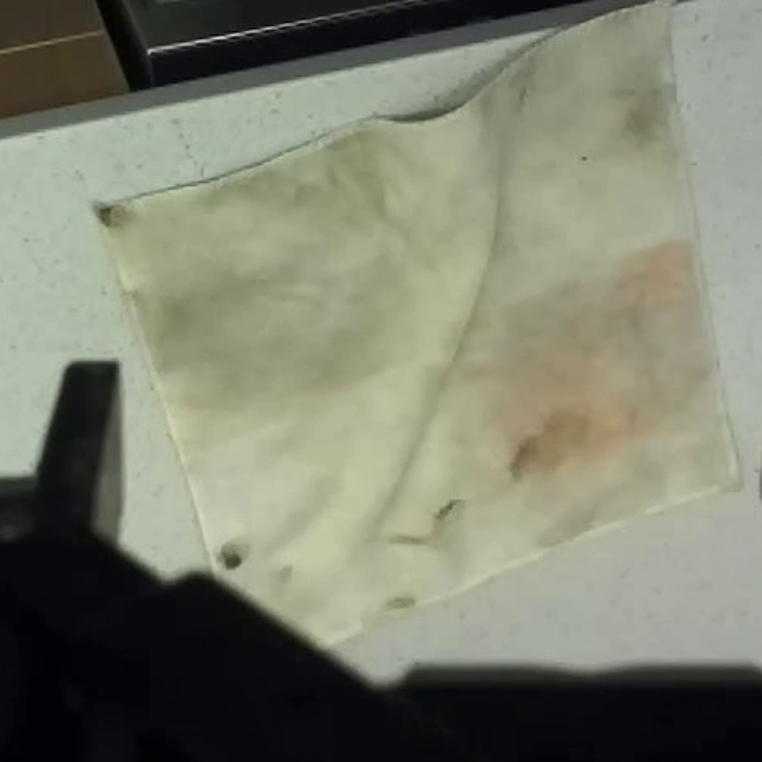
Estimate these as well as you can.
the towel at (417,295) width estimate	274 mm
